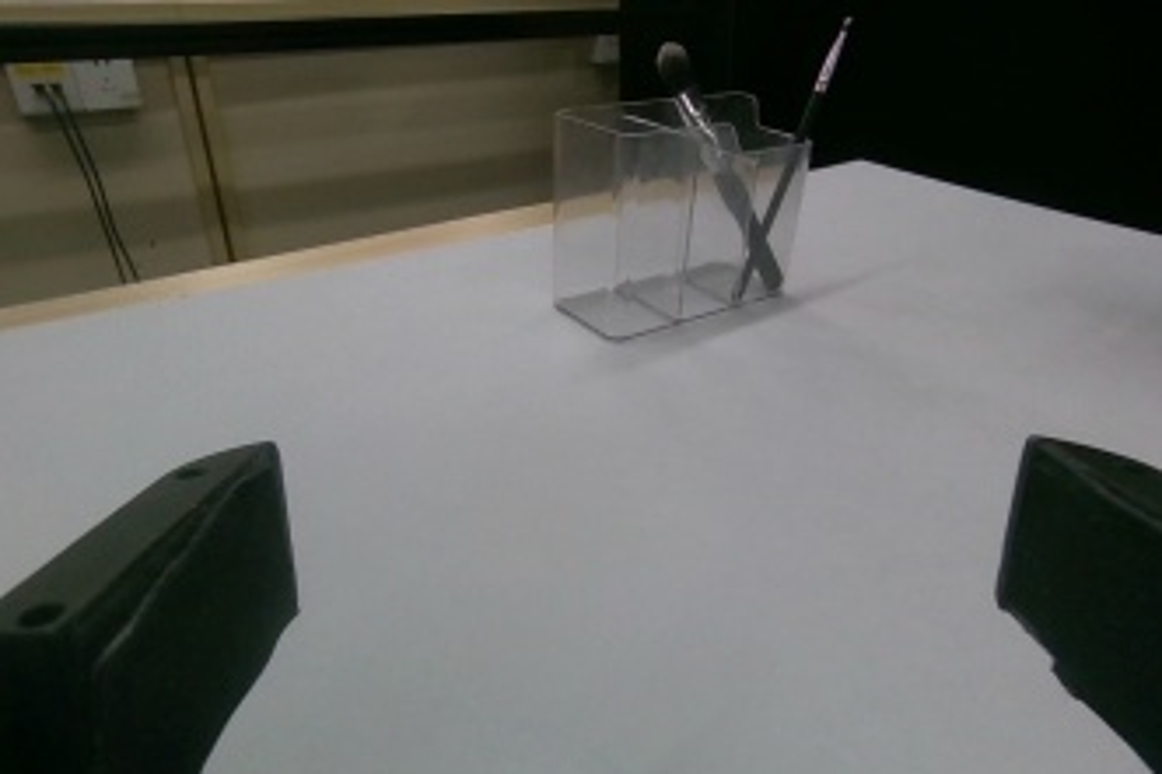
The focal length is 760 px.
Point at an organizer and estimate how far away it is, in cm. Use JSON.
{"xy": [670, 222], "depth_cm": 36.0}
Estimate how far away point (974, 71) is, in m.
1.015
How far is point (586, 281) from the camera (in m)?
0.380
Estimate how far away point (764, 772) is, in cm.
18.5
